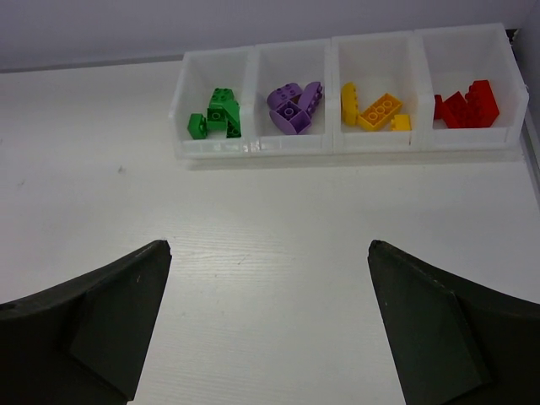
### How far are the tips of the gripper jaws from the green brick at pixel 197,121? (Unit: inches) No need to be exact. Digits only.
17

